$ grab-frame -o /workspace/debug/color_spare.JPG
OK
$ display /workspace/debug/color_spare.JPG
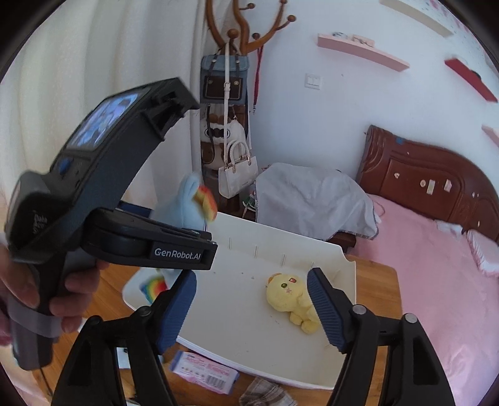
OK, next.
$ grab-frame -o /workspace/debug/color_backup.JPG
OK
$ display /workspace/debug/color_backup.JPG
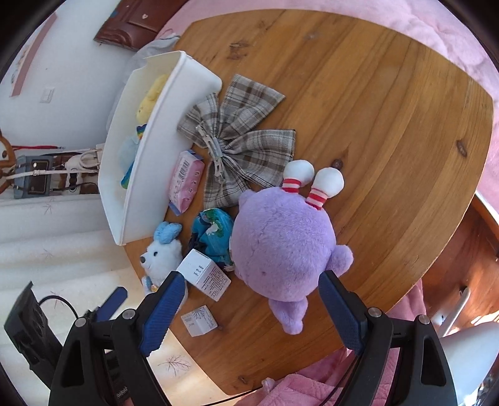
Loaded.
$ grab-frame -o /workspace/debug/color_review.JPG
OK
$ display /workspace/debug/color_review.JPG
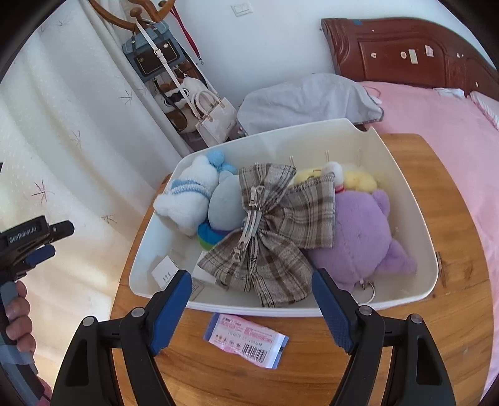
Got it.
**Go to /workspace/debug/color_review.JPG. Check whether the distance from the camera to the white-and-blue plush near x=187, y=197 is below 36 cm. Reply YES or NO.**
YES

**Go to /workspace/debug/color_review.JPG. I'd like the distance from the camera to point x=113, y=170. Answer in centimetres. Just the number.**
36.1

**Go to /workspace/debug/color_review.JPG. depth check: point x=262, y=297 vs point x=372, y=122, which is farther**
point x=372, y=122

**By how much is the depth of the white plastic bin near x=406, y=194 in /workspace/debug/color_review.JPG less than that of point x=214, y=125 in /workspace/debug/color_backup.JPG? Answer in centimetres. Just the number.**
7.0

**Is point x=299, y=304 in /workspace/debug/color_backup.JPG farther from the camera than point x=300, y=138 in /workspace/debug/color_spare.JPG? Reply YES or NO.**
NO

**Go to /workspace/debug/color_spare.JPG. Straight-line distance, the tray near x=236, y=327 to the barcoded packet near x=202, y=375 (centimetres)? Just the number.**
10.1

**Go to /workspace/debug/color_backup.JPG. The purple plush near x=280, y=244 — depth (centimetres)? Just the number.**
12.8

